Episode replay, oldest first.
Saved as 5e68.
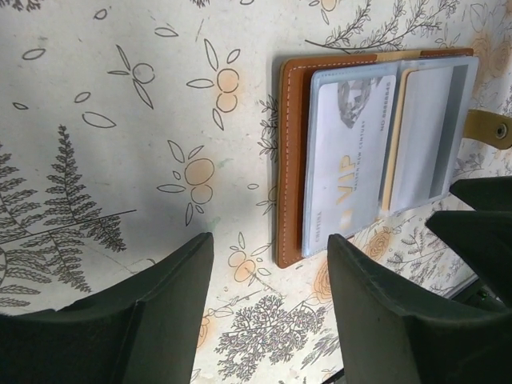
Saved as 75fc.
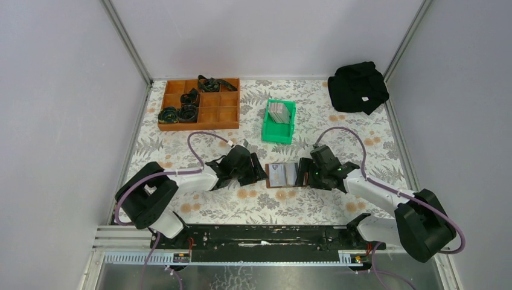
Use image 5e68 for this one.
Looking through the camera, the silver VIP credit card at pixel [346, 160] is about 17 cm away.
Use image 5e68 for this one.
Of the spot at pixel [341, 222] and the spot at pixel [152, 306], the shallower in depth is the spot at pixel [152, 306].
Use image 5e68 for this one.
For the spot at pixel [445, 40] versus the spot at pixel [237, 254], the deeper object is the spot at pixel [445, 40].
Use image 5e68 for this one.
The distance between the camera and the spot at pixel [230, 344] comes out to 19 cm.
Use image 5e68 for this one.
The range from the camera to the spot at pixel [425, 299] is 8 cm.
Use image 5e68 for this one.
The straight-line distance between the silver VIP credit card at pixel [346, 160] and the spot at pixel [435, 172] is 9 cm.
